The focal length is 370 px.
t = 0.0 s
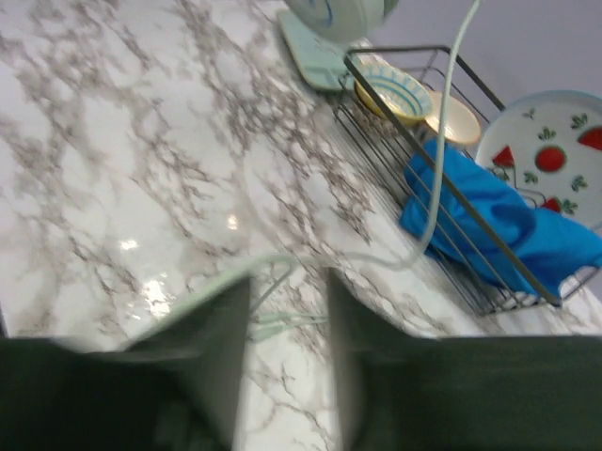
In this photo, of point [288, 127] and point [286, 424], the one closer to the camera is point [286, 424].
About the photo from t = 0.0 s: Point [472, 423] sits 0.031 m from the camera.
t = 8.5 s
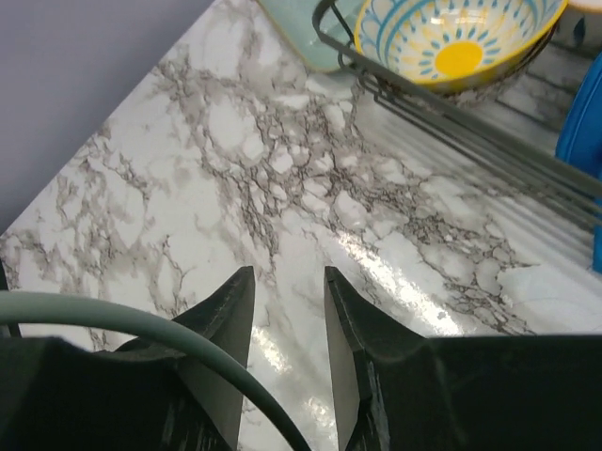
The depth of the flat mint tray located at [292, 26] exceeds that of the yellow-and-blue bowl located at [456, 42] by 0.139 m.
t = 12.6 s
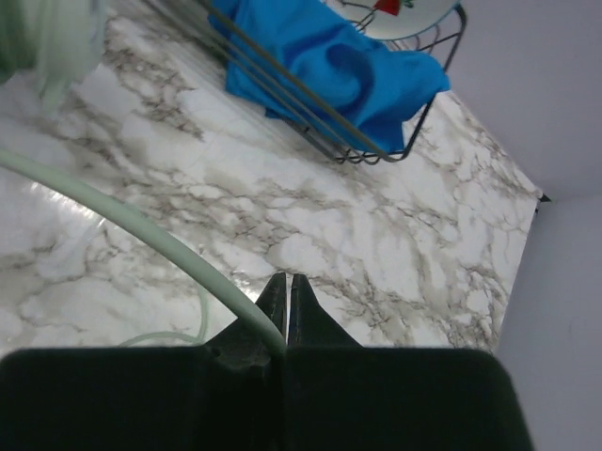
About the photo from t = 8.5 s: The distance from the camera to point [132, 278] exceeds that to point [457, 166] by 0.102 m.
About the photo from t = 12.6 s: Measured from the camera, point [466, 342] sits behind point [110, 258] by 0.227 m.
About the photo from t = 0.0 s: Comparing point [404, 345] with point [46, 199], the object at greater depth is point [46, 199].
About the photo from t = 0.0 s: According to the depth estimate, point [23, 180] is 0.374 m from the camera.
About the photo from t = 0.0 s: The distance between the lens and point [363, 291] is 0.438 m.
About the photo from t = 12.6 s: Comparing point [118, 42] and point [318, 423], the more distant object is point [118, 42].
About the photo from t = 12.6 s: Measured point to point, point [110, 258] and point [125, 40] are 0.219 m apart.
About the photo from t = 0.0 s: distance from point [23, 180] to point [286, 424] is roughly 0.357 m
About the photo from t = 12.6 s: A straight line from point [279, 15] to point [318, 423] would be 0.385 m long.
